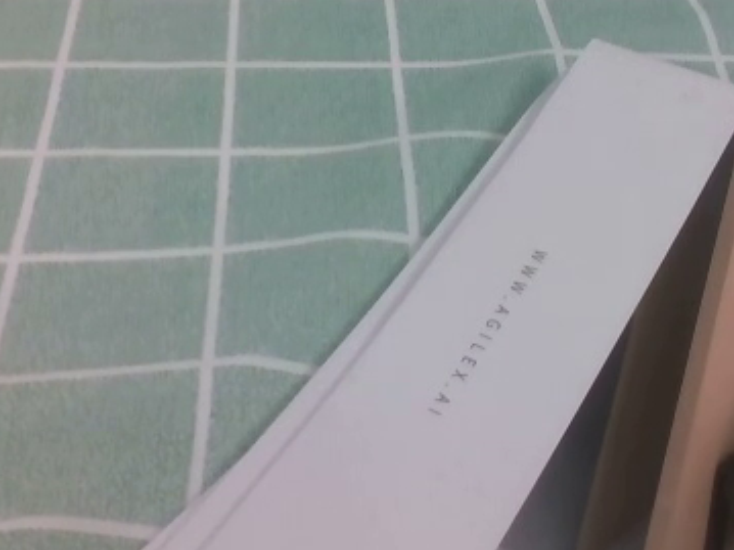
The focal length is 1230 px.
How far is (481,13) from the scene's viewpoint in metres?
0.39

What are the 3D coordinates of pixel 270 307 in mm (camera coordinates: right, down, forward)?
(-23, 8, 294)

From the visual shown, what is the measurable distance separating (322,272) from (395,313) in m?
0.03

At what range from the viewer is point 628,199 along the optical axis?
30.2 centimetres

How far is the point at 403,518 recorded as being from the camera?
245 millimetres

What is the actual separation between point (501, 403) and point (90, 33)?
188 millimetres

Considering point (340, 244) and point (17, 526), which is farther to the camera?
point (340, 244)

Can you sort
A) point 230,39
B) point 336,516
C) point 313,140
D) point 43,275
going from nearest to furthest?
point 336,516
point 43,275
point 313,140
point 230,39

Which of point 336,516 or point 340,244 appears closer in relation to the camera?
point 336,516

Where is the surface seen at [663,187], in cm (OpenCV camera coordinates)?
(7.3, -2.2, 30.5)

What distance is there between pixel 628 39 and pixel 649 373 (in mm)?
143

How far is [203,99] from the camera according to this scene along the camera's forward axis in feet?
1.16

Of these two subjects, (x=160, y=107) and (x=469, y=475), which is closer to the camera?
(x=469, y=475)

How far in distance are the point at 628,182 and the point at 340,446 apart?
4.08 inches

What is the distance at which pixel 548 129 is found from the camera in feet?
1.05

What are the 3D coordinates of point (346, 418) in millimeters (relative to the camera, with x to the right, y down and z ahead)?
(-4, 30, 263)

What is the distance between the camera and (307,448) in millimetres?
258

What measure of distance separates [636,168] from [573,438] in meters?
0.08

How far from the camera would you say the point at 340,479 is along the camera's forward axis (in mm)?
251

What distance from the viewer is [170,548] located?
0.25 meters

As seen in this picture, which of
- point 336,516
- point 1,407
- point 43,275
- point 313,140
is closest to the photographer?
point 336,516

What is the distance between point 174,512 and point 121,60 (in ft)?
0.53

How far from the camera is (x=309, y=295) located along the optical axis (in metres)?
0.30
